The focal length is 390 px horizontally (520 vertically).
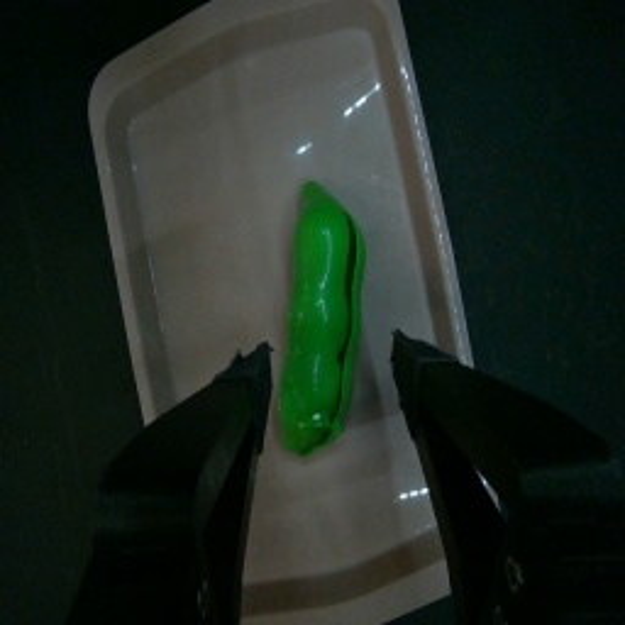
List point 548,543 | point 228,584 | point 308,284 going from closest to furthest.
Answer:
point 548,543
point 228,584
point 308,284

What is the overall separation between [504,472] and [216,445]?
0.060 metres

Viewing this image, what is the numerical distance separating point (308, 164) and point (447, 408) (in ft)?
0.388

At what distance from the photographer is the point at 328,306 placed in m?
0.158

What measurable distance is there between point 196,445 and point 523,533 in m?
0.066

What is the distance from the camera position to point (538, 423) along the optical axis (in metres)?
0.081

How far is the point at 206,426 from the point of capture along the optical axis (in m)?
0.089

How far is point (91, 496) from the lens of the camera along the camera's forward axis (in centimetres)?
19.9

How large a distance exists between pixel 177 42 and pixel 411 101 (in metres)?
0.114

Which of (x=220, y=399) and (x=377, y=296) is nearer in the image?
(x=220, y=399)

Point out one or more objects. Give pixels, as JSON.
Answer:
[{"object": "flat brown tray", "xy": [172, 294]}]

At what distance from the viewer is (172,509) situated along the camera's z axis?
0.070m

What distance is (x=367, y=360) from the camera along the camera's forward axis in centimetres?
18.5

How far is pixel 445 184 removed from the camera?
177mm

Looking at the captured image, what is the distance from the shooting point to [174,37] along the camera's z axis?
0.598ft

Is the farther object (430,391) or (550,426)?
(430,391)

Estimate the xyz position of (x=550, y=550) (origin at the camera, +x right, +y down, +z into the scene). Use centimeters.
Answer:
(4.2, 3.2, 6.8)

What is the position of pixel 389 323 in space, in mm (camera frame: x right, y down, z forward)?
(36, 5, 184)
